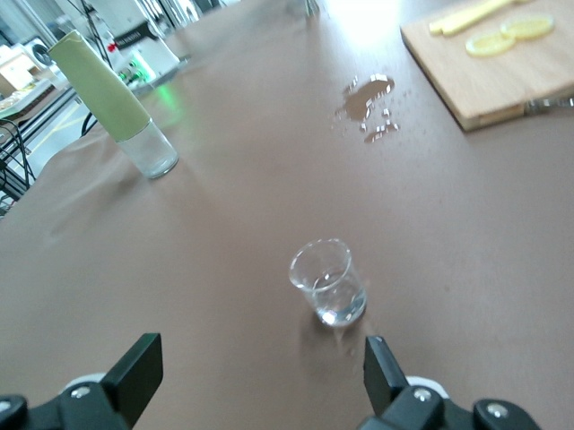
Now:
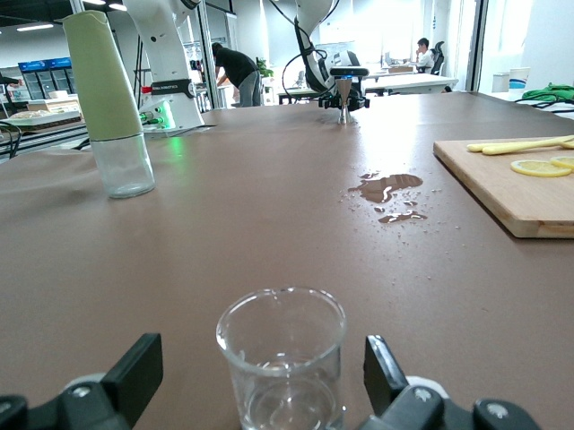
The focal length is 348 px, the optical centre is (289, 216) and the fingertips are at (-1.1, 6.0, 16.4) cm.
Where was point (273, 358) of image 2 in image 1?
[320, 277]
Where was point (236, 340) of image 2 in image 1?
[300, 278]
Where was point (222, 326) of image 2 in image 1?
[292, 274]
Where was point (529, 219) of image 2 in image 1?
[472, 115]
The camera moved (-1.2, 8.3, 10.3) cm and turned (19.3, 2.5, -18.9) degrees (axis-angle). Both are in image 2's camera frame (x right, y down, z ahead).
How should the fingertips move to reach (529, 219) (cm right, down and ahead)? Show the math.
Same point in image 1: (472, 115)
Lens distortion: small
With the camera's turn undone = (472, 115) rotated by (-19.3, -2.5, 18.9) degrees = (454, 293)
Parallax in x = 454 - 529 = -75 px
Pixels from centre = 454 - 289 = 165 px
Depth = (focal length * move right - pixels from centre * move ahead) / parallax = (348 * (-1.2) - 165 * 10.3) / (-75) = (-417.6 - 1699.5) / (-75) = -2117.1 / (-75) = 28.2 cm
Right of the camera ≈ 19.7 cm
Down from the camera ≈ 0.2 cm
From the fingertips = (right, down, depth) - fingertips = (19.7, 0.2, 28.2) - (-1.1, 6.0, 16.4) = (20.8, -5.8, 11.8) cm
Between the fingers? no
